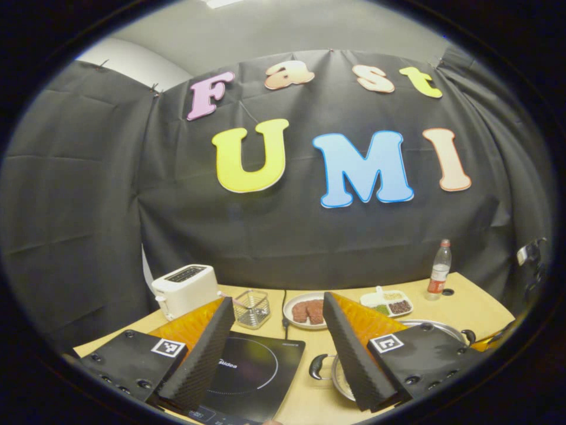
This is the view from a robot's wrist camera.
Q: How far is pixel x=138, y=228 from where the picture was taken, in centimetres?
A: 80.5 cm
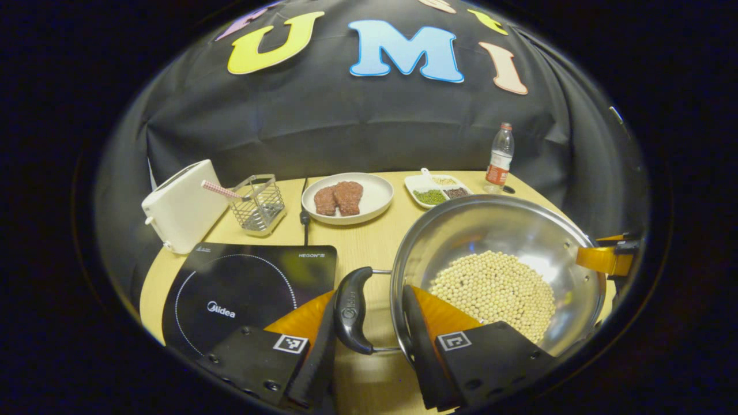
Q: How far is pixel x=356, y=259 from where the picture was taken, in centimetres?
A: 29.6 cm
